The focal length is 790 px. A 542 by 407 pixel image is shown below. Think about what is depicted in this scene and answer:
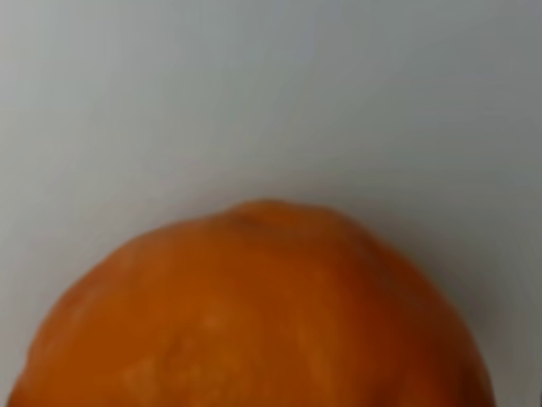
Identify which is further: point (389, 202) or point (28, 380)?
point (389, 202)

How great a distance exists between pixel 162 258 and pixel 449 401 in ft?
0.14

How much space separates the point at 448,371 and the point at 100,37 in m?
0.09

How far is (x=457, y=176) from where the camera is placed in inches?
6.05

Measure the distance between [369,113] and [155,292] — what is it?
0.07 metres

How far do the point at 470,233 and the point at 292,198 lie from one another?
36mm

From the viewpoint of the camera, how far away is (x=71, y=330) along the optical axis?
107mm

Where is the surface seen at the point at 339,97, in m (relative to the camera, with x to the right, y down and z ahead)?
(0.013, -0.020, 0.150)

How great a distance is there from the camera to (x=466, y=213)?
0.15m

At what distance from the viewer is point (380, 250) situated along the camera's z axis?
4.60 inches

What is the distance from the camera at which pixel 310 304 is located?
3.88 inches

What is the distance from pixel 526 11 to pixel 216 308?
0.296 ft

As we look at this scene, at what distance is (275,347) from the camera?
0.10 m

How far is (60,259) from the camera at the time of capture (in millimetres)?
148

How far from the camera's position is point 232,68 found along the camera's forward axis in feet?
0.48

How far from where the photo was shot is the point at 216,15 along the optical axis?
145 mm

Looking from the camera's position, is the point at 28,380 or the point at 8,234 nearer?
the point at 28,380

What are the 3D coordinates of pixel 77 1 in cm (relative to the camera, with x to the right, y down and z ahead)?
(-3.5, -3.6, 14.3)

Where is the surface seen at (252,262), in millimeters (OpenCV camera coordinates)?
(-2, 8, 103)
